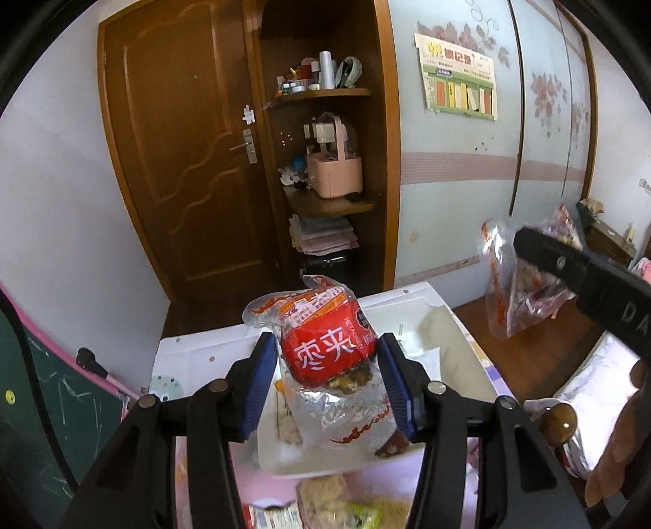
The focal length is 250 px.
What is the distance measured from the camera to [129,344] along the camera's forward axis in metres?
0.942

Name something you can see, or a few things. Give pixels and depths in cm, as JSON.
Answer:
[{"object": "red snack packet", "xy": [326, 350], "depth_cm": 10.4}, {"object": "white tray", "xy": [321, 464], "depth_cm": 27.9}]

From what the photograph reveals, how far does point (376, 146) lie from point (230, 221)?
3.134 feet

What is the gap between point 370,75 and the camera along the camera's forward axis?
0.603 meters

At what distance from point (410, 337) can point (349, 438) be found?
37.2 centimetres

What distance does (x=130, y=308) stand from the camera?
3.358 feet

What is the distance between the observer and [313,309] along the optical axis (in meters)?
0.117

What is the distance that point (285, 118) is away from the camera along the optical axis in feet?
3.588

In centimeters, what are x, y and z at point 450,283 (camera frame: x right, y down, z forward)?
(66.8, 4.0, 120.4)

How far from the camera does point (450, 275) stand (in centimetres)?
116.8

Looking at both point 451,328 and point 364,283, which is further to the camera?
point 364,283

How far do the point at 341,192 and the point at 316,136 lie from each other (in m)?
0.243

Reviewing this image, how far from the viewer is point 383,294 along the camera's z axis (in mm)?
563

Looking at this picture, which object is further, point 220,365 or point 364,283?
point 364,283

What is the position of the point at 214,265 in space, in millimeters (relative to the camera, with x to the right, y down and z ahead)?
(-701, -68, 1498)

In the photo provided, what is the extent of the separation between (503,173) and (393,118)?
2.209 ft

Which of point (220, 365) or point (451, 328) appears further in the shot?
point (220, 365)

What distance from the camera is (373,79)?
0.600 meters
